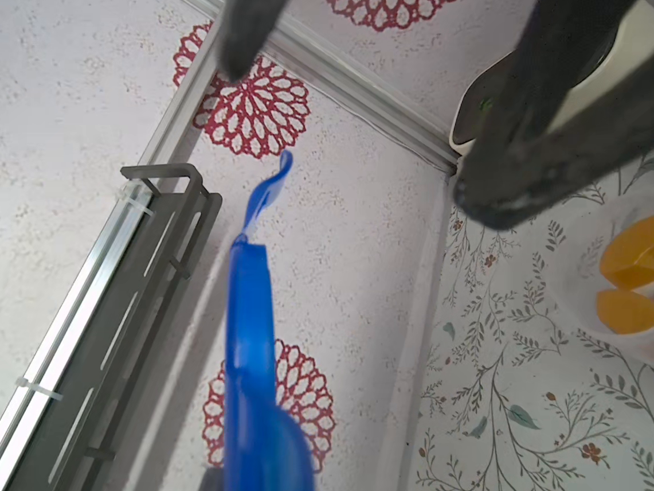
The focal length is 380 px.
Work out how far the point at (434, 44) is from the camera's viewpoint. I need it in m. It's about 0.589 metres away.
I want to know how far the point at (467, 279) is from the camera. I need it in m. The point at (467, 279) sits about 0.549 metres away.
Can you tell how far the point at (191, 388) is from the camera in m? 0.395 metres or so.
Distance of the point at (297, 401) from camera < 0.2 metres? no
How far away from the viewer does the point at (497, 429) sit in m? I'd say 0.414 metres.
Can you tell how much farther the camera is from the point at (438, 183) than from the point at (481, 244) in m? The point at (438, 183) is 0.132 metres farther back.
